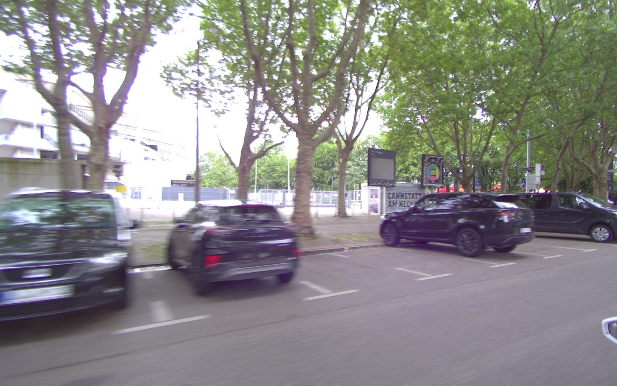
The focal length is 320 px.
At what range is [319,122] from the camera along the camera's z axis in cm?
1173

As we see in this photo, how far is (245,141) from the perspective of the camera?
17.7m

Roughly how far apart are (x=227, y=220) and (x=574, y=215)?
47.1ft

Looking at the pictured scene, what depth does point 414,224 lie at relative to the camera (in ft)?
34.1

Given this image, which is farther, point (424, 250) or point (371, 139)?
point (371, 139)

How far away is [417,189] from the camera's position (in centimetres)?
2797

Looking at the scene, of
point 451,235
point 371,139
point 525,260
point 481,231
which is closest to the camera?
point 525,260

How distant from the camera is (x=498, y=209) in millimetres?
8370

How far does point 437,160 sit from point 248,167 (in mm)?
17938

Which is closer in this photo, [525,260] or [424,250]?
[525,260]

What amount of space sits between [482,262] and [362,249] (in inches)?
129

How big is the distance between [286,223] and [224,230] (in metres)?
1.08

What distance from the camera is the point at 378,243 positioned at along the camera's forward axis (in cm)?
1121

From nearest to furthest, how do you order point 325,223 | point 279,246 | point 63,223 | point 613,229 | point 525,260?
point 279,246 → point 63,223 → point 525,260 → point 613,229 → point 325,223

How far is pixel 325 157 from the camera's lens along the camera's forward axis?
2565 inches

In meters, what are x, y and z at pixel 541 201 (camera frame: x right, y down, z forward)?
(9.61, 0.27, 13.16)

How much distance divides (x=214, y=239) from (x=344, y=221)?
557 inches

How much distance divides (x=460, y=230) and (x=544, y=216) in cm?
701

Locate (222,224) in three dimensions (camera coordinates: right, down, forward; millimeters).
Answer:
(-1363, 424, 4891)

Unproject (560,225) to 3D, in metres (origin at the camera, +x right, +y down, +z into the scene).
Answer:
(10.39, 1.22, 13.16)

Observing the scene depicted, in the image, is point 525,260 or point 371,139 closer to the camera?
point 525,260

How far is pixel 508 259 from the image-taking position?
26.1 feet

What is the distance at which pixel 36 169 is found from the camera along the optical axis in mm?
17731
